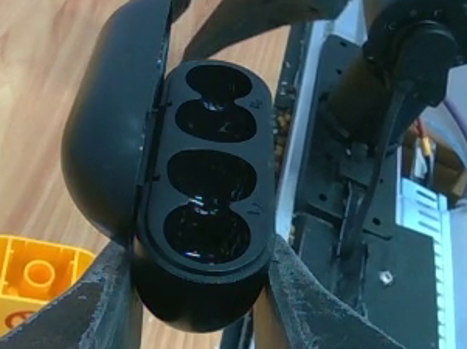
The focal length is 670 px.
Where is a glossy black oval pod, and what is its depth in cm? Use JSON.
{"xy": [202, 245], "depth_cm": 11.5}
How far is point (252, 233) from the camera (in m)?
0.12
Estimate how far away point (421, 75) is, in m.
0.41
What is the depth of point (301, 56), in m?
0.55
